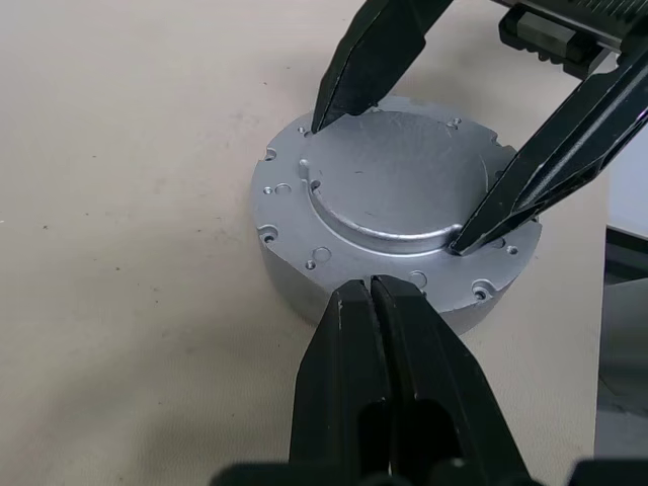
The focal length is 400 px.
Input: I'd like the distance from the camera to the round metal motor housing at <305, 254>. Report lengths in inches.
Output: About 4.6 inches.
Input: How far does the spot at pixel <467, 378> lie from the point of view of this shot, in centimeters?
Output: About 6.4 centimeters.
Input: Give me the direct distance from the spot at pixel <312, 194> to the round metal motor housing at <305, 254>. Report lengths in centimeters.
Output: About 2.1 centimeters.
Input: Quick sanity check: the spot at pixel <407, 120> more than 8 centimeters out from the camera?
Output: Yes.
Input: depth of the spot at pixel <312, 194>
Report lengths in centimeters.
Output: About 12.5 centimeters.
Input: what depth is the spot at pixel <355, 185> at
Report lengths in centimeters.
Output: About 12.7 centimeters.
